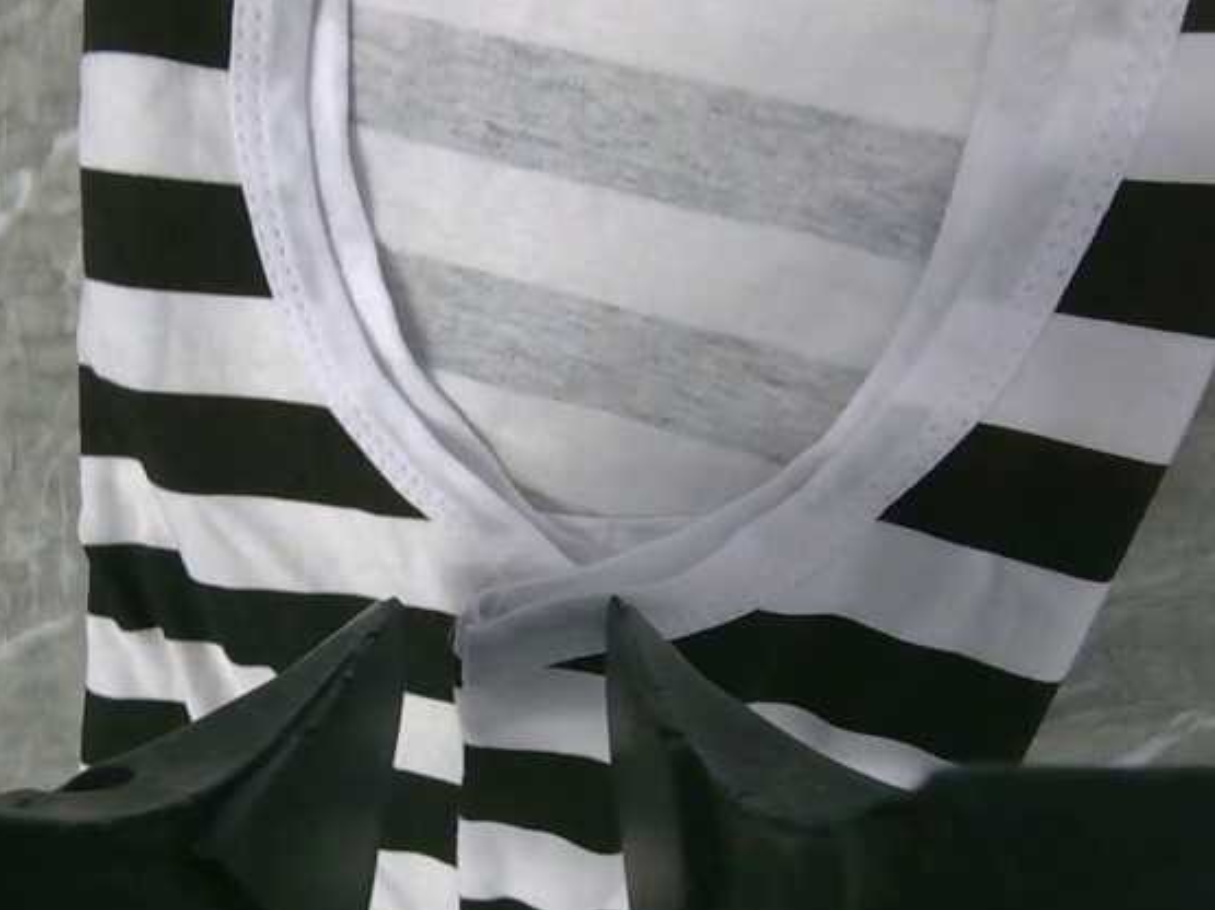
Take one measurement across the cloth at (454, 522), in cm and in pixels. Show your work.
Real size ≈ 20.6 cm
Edges: (79, 522), (1141, 522)
Apparent size = 1141 - 79 = 1062 px
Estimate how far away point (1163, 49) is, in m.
0.125
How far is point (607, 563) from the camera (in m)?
0.155
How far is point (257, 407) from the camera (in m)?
0.169
